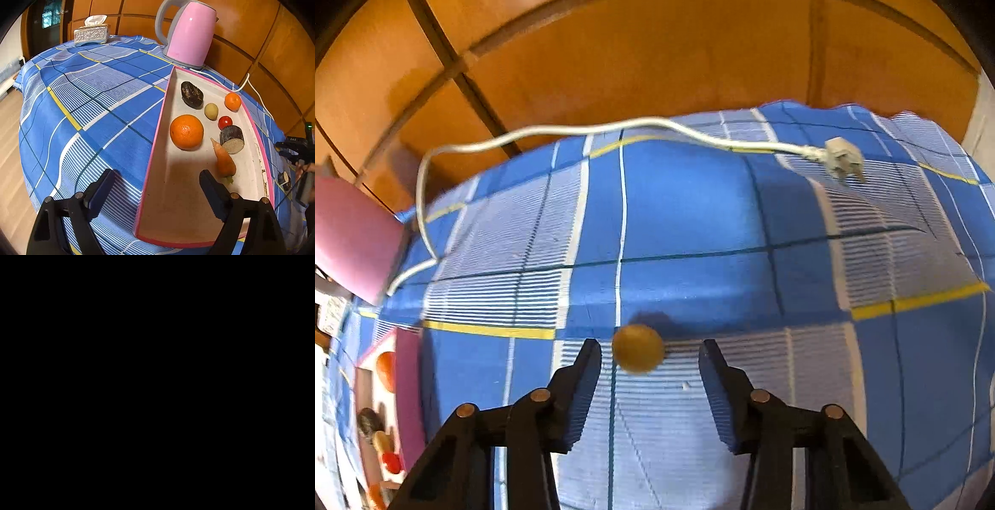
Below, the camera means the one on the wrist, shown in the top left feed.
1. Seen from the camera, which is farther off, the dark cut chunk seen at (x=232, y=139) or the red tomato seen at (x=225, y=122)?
the red tomato
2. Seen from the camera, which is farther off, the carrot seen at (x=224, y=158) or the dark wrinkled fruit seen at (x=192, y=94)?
the dark wrinkled fruit
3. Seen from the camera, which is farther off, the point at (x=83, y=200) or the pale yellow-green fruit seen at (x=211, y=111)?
the pale yellow-green fruit seen at (x=211, y=111)
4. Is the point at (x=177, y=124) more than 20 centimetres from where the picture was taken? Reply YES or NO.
NO
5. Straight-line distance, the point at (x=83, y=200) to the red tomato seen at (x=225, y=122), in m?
~0.203 metres
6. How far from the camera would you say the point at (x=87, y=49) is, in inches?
~12.6 inches
